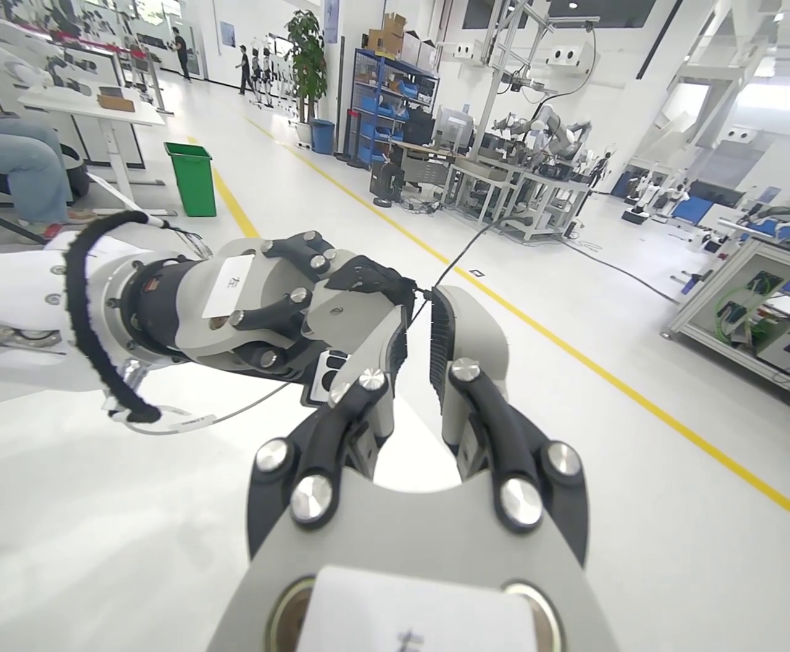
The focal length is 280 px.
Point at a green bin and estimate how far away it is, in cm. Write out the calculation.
Location: (190, 178)
Edge pixels: (176, 183), (211, 173)
Size in pixels = √((211 - 176)² + (183 - 173)²) = 36 px
True size ≈ 26.1 cm
Depth = focal length · true size / size in pixels = 280 · 26.1 / 36 = 203.0 cm
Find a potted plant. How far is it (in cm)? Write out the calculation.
Location: (307, 44)
Edge pixels: (293, 77), (326, 73)
Size in pixels = √((326 - 293)² + (77 - 73)²) = 33 px
True size ≈ 55.8 cm
Depth = focal length · true size / size in pixels = 280 · 55.8 / 33 = 473.5 cm
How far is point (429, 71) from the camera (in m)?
4.290
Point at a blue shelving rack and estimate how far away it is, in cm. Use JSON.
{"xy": [396, 92], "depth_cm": 429.8}
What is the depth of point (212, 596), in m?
0.265
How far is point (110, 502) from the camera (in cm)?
29.7
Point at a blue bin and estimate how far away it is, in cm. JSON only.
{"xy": [321, 135], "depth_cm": 488.9}
